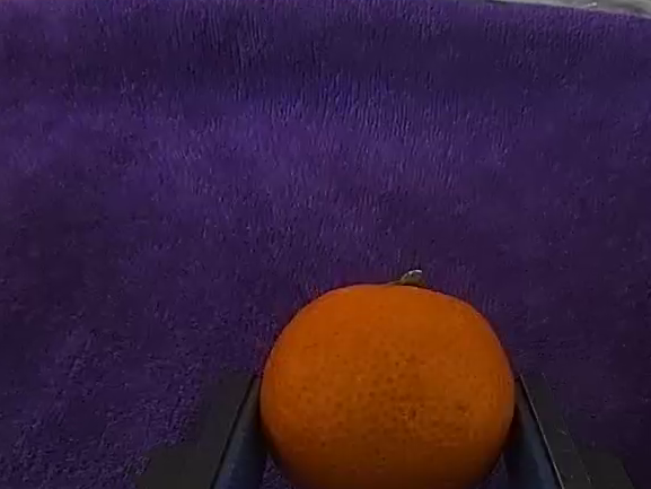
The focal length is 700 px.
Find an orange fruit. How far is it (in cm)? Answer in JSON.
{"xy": [387, 391], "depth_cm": 9.8}
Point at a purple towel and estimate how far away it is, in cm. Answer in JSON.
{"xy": [24, 223], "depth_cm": 18.0}
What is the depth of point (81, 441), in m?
0.137
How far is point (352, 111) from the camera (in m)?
0.193
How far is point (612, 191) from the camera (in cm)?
17.2
